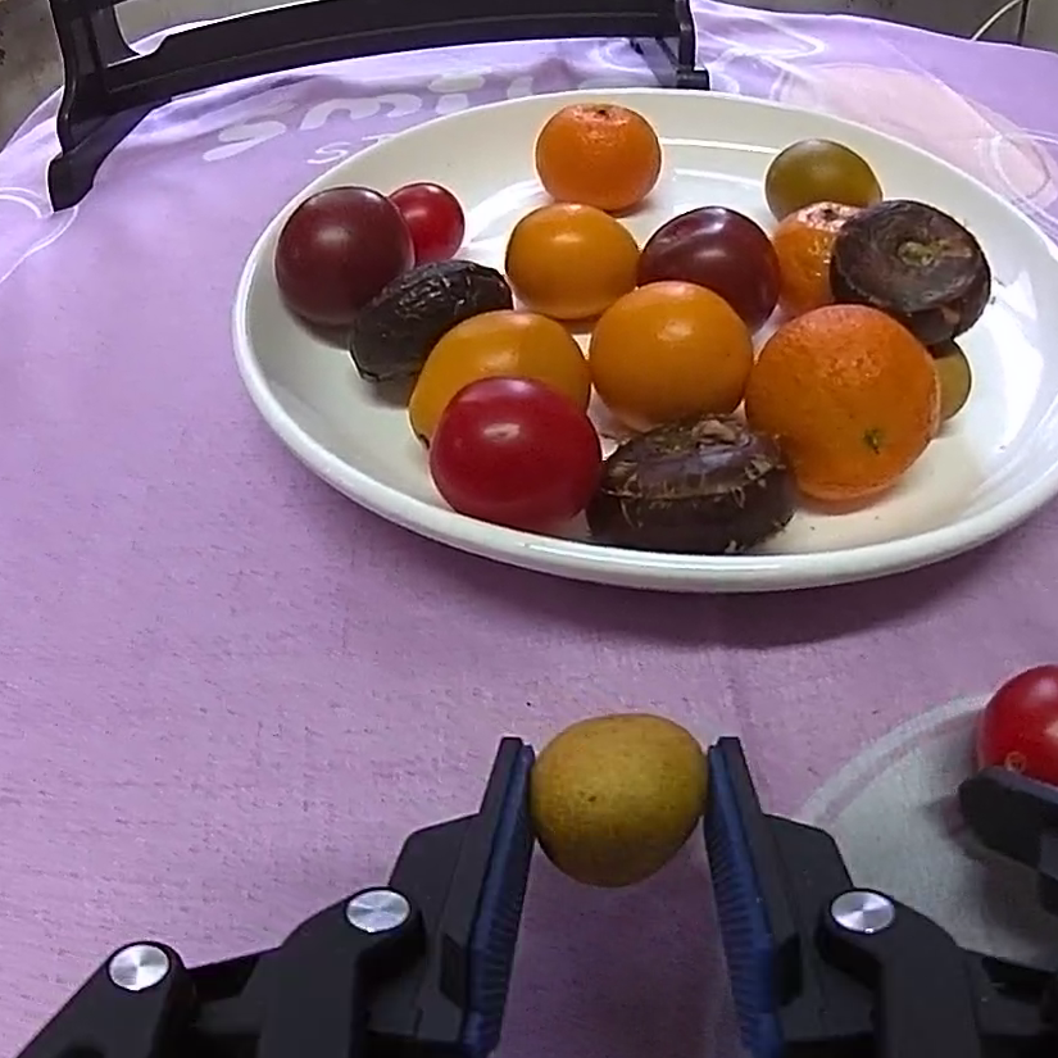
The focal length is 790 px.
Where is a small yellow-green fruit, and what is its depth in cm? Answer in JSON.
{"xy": [616, 817], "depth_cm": 10.5}
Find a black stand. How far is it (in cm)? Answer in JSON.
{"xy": [371, 17], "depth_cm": 34.5}
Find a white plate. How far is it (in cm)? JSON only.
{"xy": [1039, 496], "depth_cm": 14.9}
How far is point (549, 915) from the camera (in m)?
0.132
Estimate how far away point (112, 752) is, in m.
0.142
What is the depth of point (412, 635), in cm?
16.5
